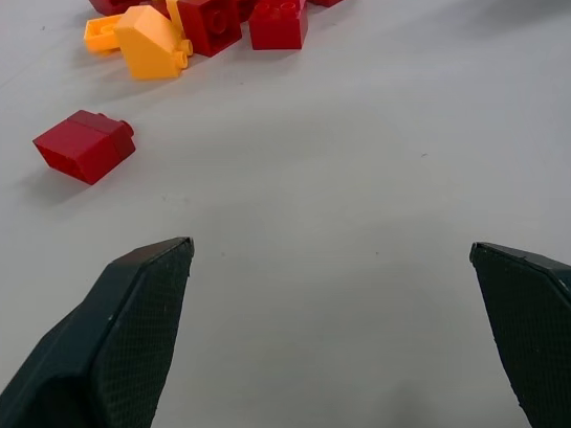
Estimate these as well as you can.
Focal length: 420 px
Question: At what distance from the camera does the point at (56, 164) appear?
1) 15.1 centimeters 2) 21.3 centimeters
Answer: 2

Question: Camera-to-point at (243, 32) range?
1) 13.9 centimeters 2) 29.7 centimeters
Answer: 2

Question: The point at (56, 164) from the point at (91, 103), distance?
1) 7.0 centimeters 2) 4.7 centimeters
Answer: 1

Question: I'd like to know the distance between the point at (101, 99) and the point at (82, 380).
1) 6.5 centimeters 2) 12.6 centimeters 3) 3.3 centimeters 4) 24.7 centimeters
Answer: 4

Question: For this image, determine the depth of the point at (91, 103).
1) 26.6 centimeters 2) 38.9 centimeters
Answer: 1

